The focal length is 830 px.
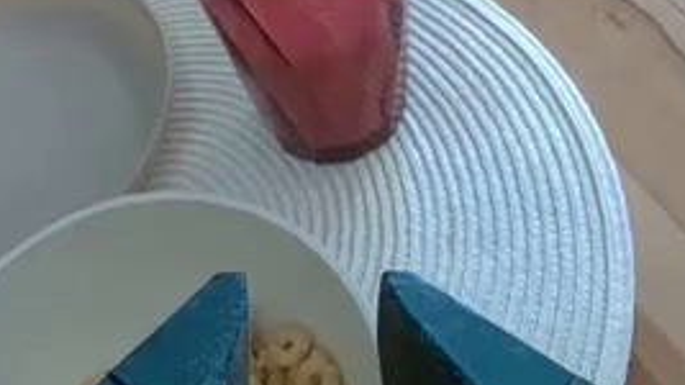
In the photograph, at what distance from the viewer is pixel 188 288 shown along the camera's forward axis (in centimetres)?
29.2

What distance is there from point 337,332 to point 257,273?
0.04m

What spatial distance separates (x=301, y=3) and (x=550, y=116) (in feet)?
0.44

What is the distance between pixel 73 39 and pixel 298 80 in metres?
0.17

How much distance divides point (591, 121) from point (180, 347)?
295mm

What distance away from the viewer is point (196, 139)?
36.9 centimetres

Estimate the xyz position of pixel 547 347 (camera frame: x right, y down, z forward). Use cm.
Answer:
(7.1, 5.5, 30.3)

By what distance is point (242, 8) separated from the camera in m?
0.27

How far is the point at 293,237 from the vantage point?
0.851 feet

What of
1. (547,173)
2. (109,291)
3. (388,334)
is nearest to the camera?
(388,334)

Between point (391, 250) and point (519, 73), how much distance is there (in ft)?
0.33

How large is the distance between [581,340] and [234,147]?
16.2 centimetres

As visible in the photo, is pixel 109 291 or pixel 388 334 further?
pixel 109 291

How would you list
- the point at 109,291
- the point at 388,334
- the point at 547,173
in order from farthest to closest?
the point at 547,173 → the point at 109,291 → the point at 388,334

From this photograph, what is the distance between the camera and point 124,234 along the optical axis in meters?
0.28

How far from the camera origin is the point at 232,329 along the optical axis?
86 mm

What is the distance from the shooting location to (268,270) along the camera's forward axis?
0.913 feet

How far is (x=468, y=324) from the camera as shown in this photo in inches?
3.60

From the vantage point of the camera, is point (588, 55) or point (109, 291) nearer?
point (109, 291)

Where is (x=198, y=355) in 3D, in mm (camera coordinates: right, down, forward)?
(-14, 16, 79)

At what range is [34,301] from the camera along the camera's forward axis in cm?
27.2

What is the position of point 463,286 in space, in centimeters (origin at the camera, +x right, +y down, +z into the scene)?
(4.4, 3.5, 31.9)
